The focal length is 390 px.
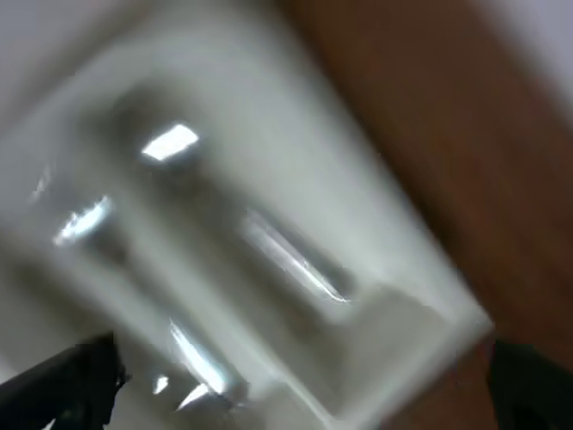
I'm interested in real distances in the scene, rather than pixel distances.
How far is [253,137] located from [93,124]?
0.316 ft

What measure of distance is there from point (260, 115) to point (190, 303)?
5.23 inches

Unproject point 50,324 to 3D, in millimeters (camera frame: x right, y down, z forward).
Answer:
(-146, 68, 244)

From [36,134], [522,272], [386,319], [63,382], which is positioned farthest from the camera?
[522,272]

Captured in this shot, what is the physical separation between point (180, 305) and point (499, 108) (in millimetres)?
281

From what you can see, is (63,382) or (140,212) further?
(140,212)

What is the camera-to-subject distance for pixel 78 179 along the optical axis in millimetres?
239

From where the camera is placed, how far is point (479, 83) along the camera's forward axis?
29.3 centimetres

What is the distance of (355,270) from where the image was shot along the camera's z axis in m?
0.278

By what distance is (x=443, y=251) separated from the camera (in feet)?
0.970

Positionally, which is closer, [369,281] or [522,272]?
[369,281]

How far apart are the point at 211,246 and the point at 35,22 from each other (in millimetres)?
172

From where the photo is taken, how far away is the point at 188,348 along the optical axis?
26.5 cm

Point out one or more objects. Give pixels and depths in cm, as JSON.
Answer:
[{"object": "container", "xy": [282, 203], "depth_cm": 26.8}]

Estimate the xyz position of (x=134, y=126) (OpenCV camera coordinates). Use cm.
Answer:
(-9.2, -5.4, 23.8)

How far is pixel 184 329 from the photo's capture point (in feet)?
0.863

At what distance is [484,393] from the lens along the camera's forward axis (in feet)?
1.015

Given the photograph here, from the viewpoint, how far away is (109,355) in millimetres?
92
